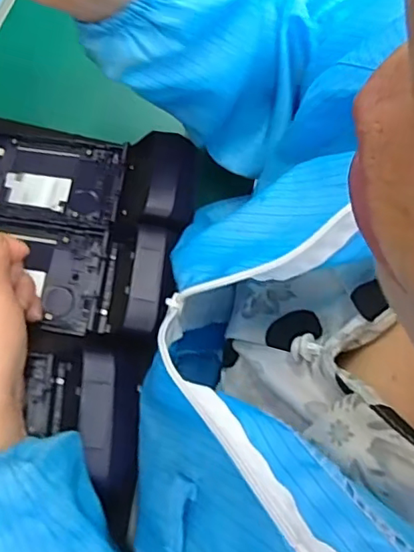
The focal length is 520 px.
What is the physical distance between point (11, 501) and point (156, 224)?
195 millimetres

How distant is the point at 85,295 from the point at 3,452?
0.136 meters

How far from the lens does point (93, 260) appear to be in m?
0.418

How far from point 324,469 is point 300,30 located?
0.258m

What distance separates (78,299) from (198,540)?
0.589 feet

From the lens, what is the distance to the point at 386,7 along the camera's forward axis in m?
0.308

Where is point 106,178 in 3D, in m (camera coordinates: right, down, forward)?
(-0.086, -0.084, 0.438)

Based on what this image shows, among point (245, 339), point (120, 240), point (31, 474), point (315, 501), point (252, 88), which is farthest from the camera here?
point (120, 240)

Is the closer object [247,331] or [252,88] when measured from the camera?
[247,331]

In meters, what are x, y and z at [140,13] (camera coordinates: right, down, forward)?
(-0.035, -0.147, 0.270)

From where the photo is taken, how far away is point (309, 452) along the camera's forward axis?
216 millimetres

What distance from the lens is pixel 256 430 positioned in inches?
8.72

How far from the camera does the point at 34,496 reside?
0.946ft

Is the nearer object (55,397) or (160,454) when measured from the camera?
(160,454)

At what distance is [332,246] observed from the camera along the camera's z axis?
23.6cm

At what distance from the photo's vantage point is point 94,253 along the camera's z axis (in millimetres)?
419

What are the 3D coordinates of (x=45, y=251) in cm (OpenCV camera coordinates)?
(-13.0, -2.0, 41.4)

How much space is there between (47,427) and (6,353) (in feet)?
0.288

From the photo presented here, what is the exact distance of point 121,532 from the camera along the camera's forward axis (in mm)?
364

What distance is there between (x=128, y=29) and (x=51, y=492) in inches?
9.88

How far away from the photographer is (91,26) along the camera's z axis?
0.283 m

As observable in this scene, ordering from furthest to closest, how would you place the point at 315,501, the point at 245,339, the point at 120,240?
the point at 120,240 → the point at 245,339 → the point at 315,501
